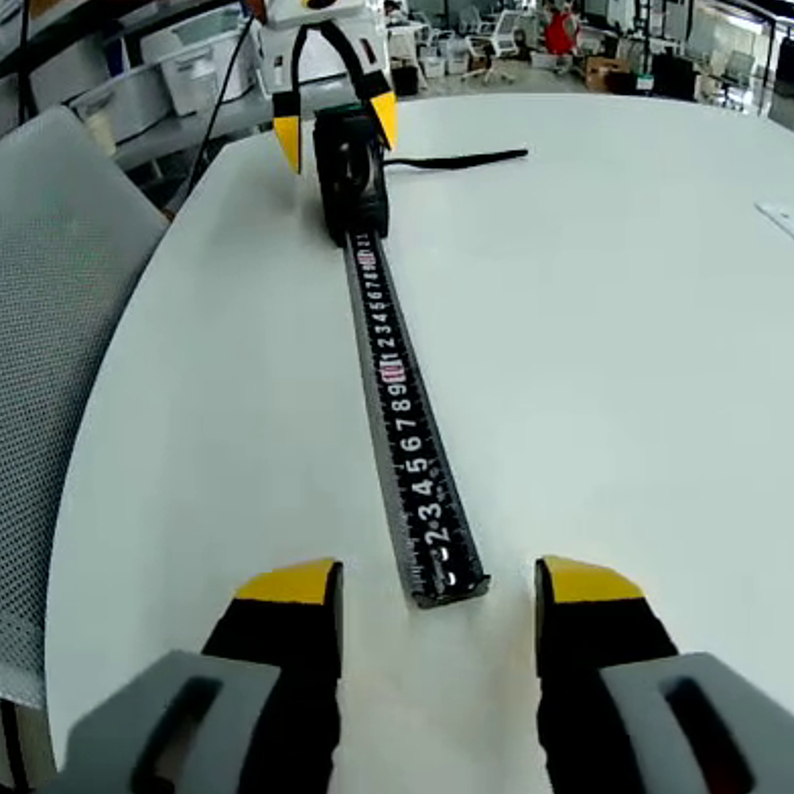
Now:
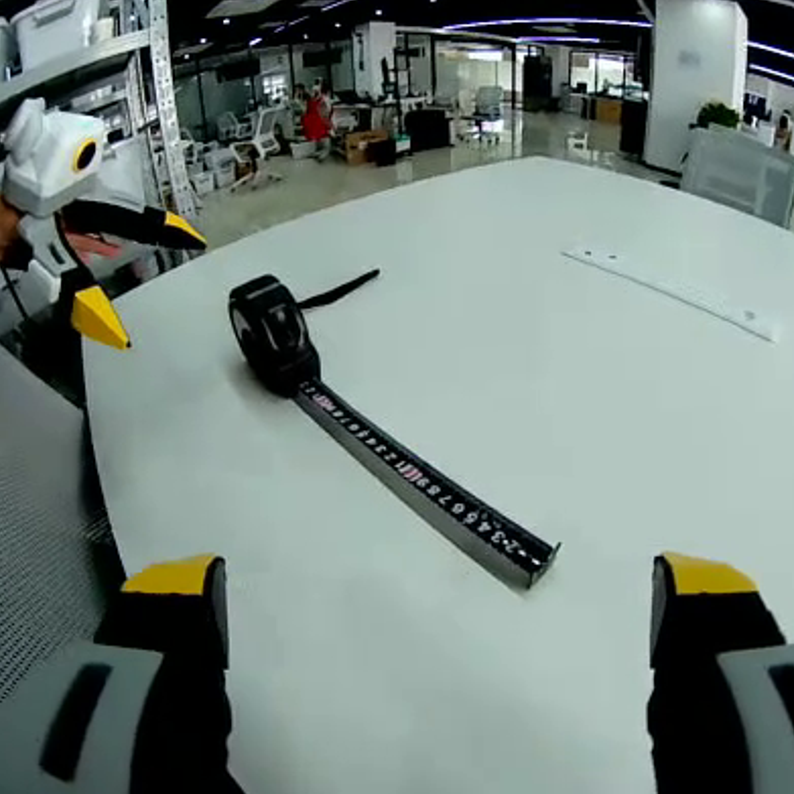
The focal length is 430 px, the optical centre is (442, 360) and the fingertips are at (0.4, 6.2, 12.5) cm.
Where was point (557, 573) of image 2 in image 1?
[471, 603]
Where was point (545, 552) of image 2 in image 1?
[470, 576]
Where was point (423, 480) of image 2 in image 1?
[399, 387]
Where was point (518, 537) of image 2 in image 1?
[453, 528]
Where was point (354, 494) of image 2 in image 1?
[326, 371]
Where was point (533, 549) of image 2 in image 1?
[458, 559]
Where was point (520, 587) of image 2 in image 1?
[414, 604]
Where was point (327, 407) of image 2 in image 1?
[365, 265]
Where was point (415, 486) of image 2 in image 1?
[382, 391]
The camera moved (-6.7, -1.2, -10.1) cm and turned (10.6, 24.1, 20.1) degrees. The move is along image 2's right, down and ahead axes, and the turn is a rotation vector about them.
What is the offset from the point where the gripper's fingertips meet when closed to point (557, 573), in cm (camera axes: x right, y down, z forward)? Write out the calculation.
Same point in image 1: (471, 603)
Lens distortion: large, but it has little effect on this depth
Corrected for the turn = (471, 603) rotated by (-10.6, -24.1, -20.1) degrees = (393, 731)
Disparity in x = 393 - 557 = -164 px
Pixels from centre = 393 - 442 = -49 px
Depth = (focal length * move right - pixels from centre * move ahead) / disparity = (430 * (-6.7) - (-49) * (-10.1)) / (-164) = (-2881 - 494.9) / (-164) = -3375.9 / (-164) = 20.6 cm
Right of the camera: about 6.2 cm
Down from the camera: about 11.5 cm
Offset = (right, down, depth) - fingertips = (6.2, 11.5, 20.6) - (0.4, 6.2, 12.5) = (5.8, 5.3, 8.1) cm
Is that point where the fingertips would close? no
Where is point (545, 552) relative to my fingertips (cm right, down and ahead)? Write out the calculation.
Same point in image 1: (470, 576)
Lens distortion: large, but it has little effect on this depth
Corrected for the turn = (470, 576) rotated by (-10.6, -24.1, -20.1) degrees = (381, 700)
Disparity in x = 381 - 545 = -164 px
Pixels from centre = 381 - 442 = -61 px
Depth = (focal length * move right - pixels from centre * move ahead) / disparity = (430 * (-6.7) - (-61) * (-10.1)) / (-164) = (-2881 - 616.1) / (-164) = -3497.1 / (-164) = 21.3 cm
Right of the camera: about 5.6 cm
Down from the camera: about 10.5 cm
Offset = (right, down, depth) - fingertips = (5.6, 10.5, 21.3) - (0.4, 6.2, 12.5) = (5.2, 4.3, 8.8) cm
Is that point where the fingertips would close? no
